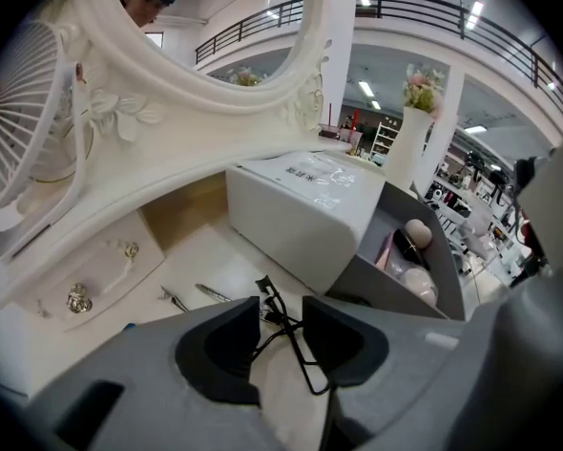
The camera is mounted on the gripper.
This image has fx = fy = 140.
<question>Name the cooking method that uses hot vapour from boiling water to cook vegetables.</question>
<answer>Steaming</answer>
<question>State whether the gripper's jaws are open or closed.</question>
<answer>The gripper's jaws are open.</answer>
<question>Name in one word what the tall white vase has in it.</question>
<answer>Flowers</answer>
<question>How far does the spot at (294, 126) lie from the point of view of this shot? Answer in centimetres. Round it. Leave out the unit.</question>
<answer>36</answer>
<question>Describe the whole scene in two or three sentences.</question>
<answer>A gripper is held over an ornate white dressing table with a mirror and a small drawer with a decorative knob. A white box, a grey container with rounded sponge-like items and a thin black wire-like object are on or around the tabletop. Behind it is a large, bright indoor space with an upper-level railing and cluttered work areas.</answer>
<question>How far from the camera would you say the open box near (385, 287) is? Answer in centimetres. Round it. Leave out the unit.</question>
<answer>8</answer>
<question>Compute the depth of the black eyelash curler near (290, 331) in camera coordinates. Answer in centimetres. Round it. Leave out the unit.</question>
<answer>10</answer>
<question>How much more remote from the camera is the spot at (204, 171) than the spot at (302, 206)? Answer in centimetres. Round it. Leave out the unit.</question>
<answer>2</answer>
